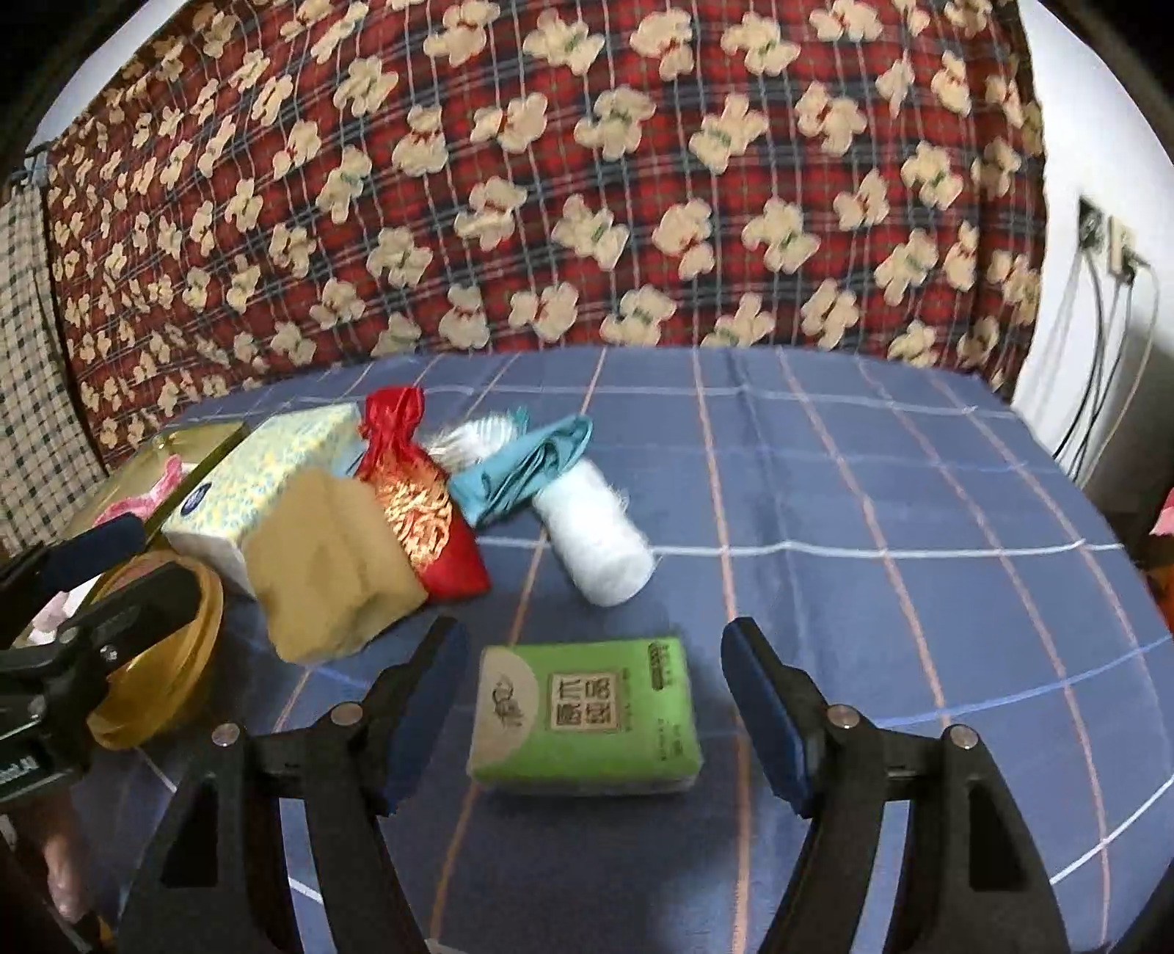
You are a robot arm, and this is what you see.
Suppose the red pouch located at column 419, row 507 and the green tissue pack located at column 588, row 716 were shifted, keeping their distances from the camera, so it looked straight through both. Which would be in front, the red pouch located at column 419, row 507 or the green tissue pack located at column 588, row 716?
Answer:
the green tissue pack
If you swept your eyes up from the bottom edge of the picture, which of the red pouch located at column 419, row 507 or the green tissue pack located at column 588, row 716 would you come to first?
Answer:
the green tissue pack
